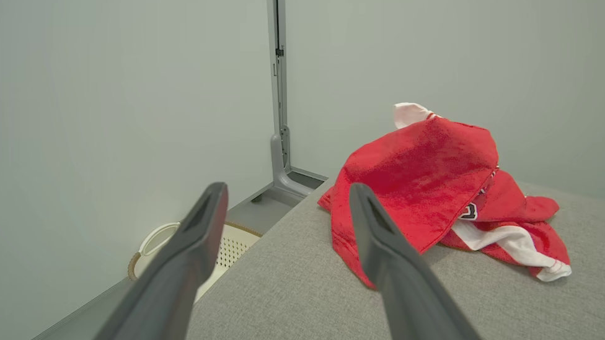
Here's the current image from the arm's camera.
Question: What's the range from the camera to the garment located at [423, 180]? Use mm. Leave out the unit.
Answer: 326

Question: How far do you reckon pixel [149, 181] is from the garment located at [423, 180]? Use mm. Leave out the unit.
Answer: 543

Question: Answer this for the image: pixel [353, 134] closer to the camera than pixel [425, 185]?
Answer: nope

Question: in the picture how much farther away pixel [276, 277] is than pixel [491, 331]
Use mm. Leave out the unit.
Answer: 63

